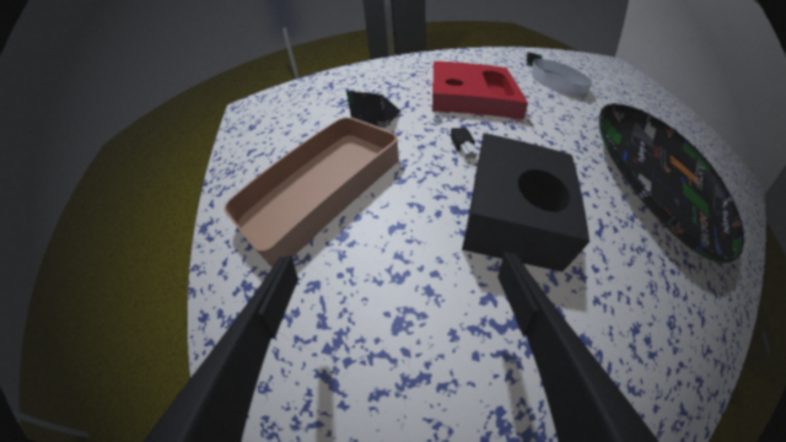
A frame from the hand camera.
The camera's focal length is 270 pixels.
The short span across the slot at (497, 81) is 0.035 metres.
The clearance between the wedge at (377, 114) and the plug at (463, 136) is 0.071 metres.
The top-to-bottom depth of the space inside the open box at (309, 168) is 0.022 metres.
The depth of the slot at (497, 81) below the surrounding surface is 0.021 metres.
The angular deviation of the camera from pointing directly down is 37°.
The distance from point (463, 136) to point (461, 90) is 0.083 metres.
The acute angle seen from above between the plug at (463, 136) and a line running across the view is 83°.
